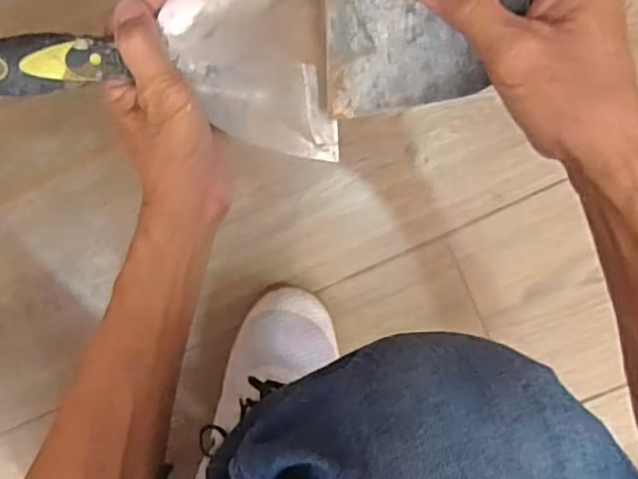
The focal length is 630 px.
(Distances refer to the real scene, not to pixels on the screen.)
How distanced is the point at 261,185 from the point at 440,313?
8.16 inches

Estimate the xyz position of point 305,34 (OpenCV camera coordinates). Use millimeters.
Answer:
(-10, -115, 371)

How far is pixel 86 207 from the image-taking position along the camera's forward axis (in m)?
0.575

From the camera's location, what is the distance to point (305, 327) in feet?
1.768

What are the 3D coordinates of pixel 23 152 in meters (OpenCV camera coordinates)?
(-0.277, -0.081, 0.562)

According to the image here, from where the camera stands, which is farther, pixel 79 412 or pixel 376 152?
pixel 376 152

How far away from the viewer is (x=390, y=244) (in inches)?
23.74

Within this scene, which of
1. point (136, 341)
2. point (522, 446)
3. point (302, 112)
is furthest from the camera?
point (302, 112)

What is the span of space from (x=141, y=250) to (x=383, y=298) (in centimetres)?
31.1

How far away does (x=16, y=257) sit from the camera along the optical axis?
565mm

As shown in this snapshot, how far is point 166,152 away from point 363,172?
277 millimetres

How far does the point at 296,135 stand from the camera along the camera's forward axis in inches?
15.21

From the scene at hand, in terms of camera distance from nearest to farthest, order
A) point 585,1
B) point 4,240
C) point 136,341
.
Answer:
point 585,1, point 136,341, point 4,240

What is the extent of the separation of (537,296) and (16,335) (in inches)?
19.35

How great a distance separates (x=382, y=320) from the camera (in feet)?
2.010

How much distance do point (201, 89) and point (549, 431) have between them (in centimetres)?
26.9

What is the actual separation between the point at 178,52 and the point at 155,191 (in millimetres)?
81

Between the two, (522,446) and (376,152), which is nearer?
(522,446)

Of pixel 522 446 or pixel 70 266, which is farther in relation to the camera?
pixel 70 266

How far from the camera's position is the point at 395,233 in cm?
60.2

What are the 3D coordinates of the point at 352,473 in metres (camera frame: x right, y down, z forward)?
(0.009, 0.066, 0.176)

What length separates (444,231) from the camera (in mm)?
603

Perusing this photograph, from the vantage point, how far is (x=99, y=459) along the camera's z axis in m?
0.319
